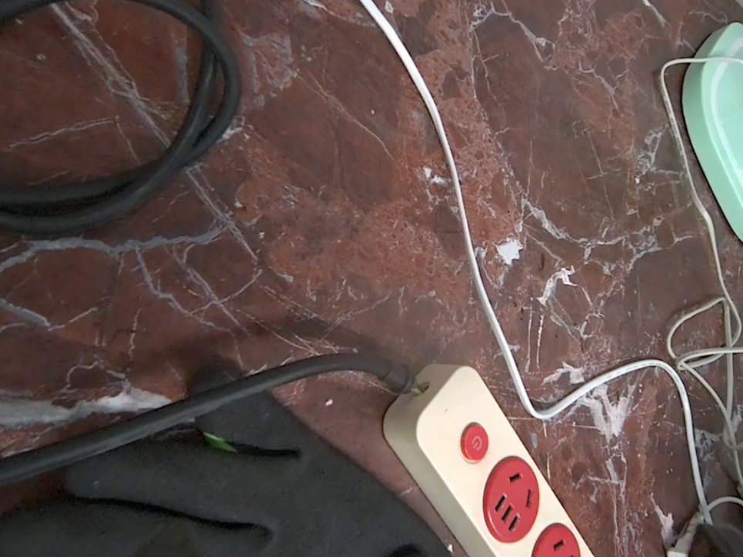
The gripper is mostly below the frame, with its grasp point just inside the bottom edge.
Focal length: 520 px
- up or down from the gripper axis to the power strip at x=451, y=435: down
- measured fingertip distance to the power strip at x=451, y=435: 5.7 inches
